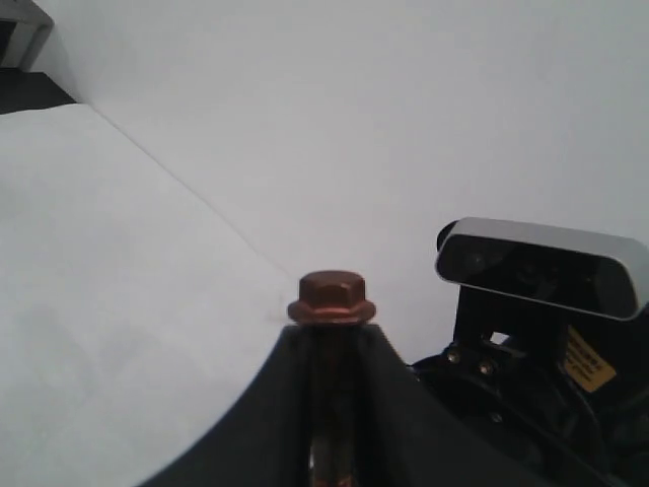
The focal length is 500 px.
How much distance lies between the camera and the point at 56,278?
43.0cm

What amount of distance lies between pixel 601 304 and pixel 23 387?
361 millimetres

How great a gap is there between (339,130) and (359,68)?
0.242 ft

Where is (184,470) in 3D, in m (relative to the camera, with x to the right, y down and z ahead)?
(-0.018, 0.031, 0.064)

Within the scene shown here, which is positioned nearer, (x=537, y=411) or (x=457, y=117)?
(x=537, y=411)

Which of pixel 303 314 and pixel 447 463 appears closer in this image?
pixel 447 463

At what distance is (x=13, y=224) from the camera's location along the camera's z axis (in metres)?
0.440

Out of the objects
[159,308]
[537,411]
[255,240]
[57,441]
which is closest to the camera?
[537,411]

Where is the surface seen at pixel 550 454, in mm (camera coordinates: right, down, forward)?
(80, 83, 180)

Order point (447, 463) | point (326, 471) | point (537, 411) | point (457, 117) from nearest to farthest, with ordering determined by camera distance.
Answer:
point (447, 463) → point (326, 471) → point (537, 411) → point (457, 117)

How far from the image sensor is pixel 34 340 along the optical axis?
1.242 ft

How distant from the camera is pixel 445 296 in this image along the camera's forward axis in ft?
2.086

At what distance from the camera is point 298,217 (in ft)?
2.109

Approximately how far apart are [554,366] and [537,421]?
0.068ft

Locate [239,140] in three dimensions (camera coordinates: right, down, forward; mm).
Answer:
(-107, -102, 626)

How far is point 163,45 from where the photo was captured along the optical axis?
60.7cm

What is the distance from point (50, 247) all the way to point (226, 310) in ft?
0.602

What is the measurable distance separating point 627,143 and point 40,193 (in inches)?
23.70

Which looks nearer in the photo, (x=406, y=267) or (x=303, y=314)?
(x=303, y=314)

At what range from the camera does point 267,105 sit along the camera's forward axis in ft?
1.984

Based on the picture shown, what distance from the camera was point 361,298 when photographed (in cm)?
11.2

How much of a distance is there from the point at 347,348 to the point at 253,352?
1.456 feet

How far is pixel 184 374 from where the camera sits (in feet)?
1.469
